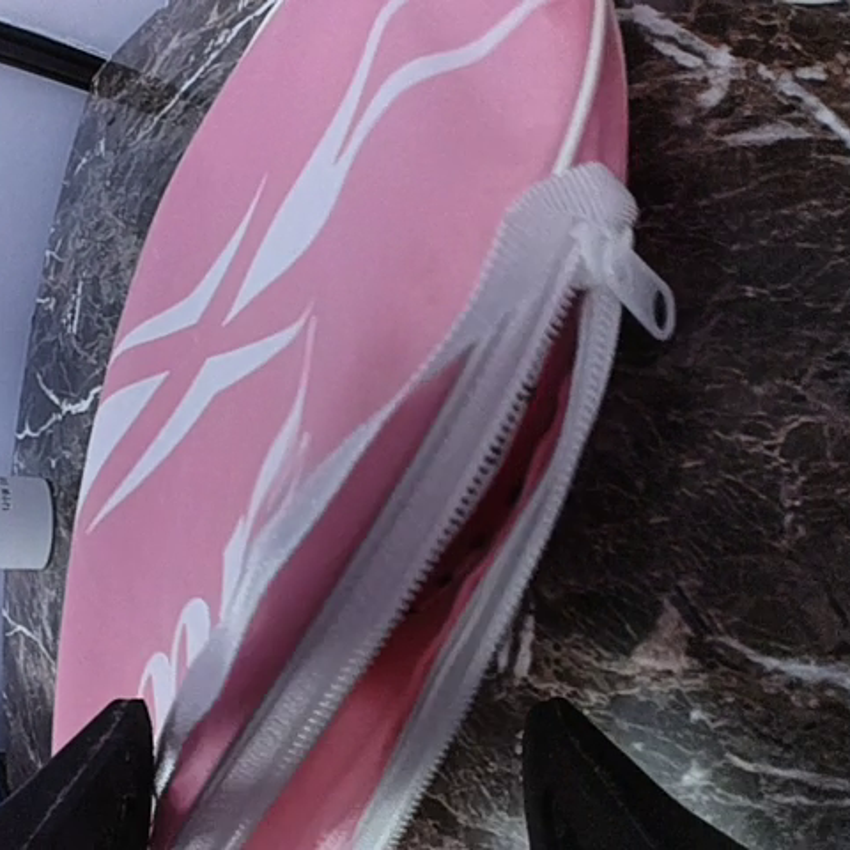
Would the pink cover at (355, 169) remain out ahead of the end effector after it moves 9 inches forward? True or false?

false

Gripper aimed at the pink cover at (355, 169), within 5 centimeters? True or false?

false

